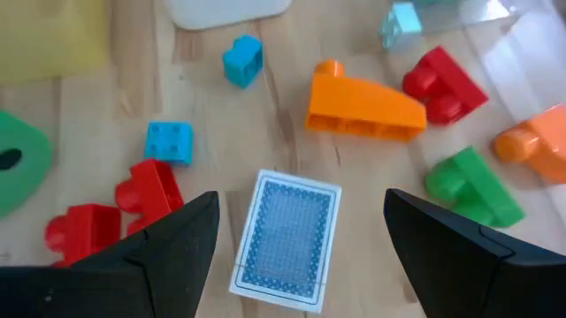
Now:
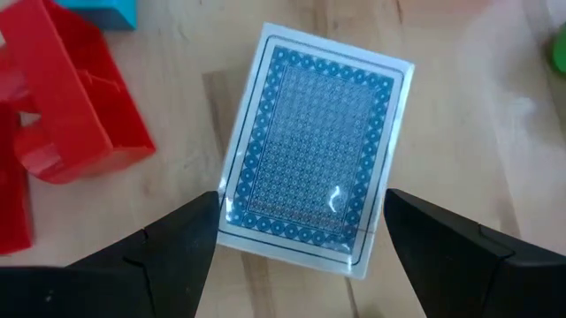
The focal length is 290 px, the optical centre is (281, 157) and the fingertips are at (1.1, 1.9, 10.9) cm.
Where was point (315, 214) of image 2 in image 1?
[290, 274]
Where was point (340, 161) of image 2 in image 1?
[303, 243]
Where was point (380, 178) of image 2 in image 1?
[326, 252]
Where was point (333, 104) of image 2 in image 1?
[298, 211]
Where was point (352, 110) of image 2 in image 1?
[308, 214]
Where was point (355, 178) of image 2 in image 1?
[312, 253]
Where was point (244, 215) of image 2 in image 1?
[251, 276]
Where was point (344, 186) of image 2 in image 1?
[306, 258]
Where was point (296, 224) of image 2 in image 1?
[280, 281]
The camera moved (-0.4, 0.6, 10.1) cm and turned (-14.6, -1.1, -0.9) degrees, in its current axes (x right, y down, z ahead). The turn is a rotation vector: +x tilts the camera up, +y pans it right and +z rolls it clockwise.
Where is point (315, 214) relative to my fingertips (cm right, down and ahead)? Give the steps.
In image 1: (290, 274)
Lens distortion: small
Without the rotation = (290, 274) rotated by (14.6, 1.1, 0.9) degrees = (294, 195)
Disparity in x = 294 - 315 = -21 px
Pixels from centre = 294 - 281 = 13 px
Depth = (focal length * move right - pixels from centre * move ahead) / disparity = (290 * (-0.4) - 13 * 10.1) / (-21) = (-116 - 131.3) / (-21) = -247.3 / (-21) = 11.8 cm
Right of the camera = (x - centre x) * depth / focal length = (315 - 281) * 11.8 / 290 = 1.4 cm
Down from the camera = (y - centre y) * depth / focal length = (214 - 157) * 11.8 / 290 = 2.3 cm
From the fingertips = (right, down, depth) - fingertips = (1.4, 2.3, 11.8) - (1.1, 1.9, 10.9) = (0.3, 0.4, 0.9) cm
Between the fingers? maybe
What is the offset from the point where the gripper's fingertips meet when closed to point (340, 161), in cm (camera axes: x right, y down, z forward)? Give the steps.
In image 1: (303, 243)
Lens distortion: small
Without the rotation = (303, 243) rotated by (14.6, 1.1, 0.9) degrees = (307, 167)
Disparity in x = 307 - 340 = -33 px
Pixels from centre = 307 - 281 = 26 px
Depth = (focal length * move right - pixels from centre * move ahead) / disparity = (290 * (-0.4) - 26 * 10.1) / (-33) = (-116 - 262.6) / (-33) = -378.6 / (-33) = 11.5 cm
Right of the camera = (x - centre x) * depth / focal length = (340 - 281) * 11.5 / 290 = 2.3 cm
Down from the camera = (y - centre y) * depth / focal length = (161 - 157) * 11.5 / 290 = 0.2 cm
From the fingertips = (right, down, depth) - fingertips = (2.3, 0.2, 11.5) - (1.1, 1.9, 10.9) = (1.2, -1.7, 0.6) cm
Between the fingers? maybe
